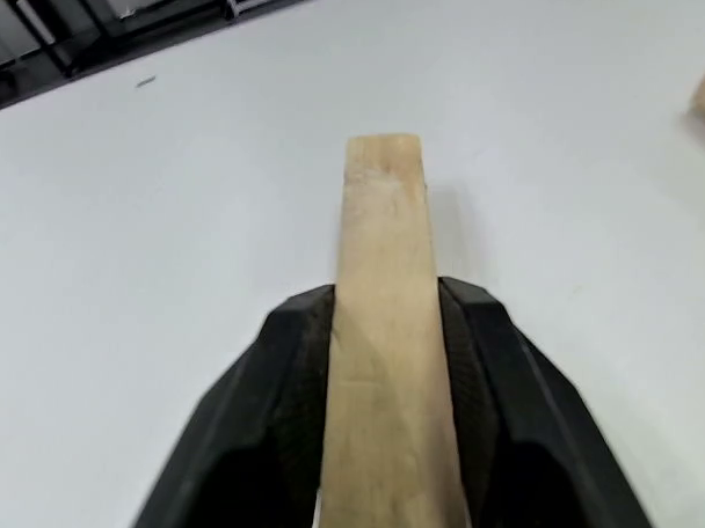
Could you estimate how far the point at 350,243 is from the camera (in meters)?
0.103

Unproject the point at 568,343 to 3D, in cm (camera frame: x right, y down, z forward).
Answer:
(6.1, 2.2, 9.5)

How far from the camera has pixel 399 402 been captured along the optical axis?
73mm

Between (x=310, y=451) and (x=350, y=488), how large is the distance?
0.010 metres

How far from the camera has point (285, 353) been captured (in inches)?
2.55

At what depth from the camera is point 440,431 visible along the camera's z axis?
69mm

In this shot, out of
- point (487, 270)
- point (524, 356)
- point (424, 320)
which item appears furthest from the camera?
point (487, 270)

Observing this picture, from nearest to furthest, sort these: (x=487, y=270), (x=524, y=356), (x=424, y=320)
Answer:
1. (x=524, y=356)
2. (x=424, y=320)
3. (x=487, y=270)

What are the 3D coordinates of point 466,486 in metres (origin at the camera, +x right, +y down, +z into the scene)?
(0.022, 0.042, 0.064)

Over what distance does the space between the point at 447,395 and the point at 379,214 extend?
0.057 m

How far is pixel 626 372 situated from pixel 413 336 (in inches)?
2.27

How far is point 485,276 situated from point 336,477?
0.079m

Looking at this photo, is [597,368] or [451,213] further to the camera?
[451,213]

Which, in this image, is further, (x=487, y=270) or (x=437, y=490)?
(x=487, y=270)

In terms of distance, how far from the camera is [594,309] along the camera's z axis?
10.0 centimetres

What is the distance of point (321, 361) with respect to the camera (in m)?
0.077

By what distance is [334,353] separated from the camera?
0.270 ft

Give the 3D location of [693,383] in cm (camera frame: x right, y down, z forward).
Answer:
(8.5, 3.0, 8.1)

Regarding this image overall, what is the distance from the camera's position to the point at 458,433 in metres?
0.069

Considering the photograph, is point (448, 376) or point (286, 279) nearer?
point (448, 376)

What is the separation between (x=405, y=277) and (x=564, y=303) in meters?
0.052

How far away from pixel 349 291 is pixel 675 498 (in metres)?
0.085

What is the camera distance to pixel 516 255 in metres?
0.119
